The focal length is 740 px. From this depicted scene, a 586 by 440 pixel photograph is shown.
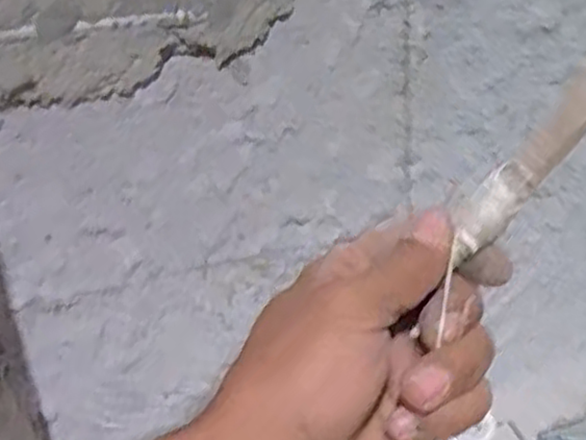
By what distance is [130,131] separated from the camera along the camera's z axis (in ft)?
1.66

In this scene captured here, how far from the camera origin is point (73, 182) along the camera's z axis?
1.661 ft

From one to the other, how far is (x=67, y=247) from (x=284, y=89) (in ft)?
0.61

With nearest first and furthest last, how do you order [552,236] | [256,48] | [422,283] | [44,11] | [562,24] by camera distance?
1. [422,283]
2. [44,11]
3. [256,48]
4. [562,24]
5. [552,236]

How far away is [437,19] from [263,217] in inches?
7.64

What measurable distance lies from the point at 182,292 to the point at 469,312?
32.4cm

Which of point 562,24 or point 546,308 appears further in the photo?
point 546,308

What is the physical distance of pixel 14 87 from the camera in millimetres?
471

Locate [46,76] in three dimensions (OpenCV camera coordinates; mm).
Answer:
(-156, -90, 476)

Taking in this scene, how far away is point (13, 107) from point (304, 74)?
0.19m

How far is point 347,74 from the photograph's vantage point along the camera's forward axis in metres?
0.53

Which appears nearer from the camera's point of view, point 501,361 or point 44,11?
point 44,11

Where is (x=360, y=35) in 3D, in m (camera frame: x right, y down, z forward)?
(0.048, -0.131, 0.526)

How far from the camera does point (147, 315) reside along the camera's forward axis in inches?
22.22

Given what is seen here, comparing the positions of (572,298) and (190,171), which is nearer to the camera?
(190,171)

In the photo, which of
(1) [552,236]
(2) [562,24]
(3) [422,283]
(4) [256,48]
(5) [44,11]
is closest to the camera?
(3) [422,283]

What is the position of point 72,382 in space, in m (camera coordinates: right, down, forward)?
(-0.167, 0.123, 0.569)

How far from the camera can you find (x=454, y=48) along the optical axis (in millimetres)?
551

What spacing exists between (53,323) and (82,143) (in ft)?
0.45

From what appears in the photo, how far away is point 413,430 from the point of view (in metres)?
0.26

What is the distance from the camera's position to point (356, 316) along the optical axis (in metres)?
0.26

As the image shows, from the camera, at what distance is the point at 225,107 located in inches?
20.39
